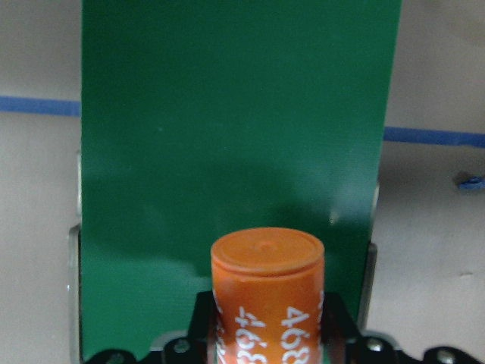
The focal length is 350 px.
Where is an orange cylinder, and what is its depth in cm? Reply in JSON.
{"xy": [267, 268], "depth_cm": 13.2}
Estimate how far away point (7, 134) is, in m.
0.24
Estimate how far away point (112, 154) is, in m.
0.17
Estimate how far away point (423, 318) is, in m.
0.28
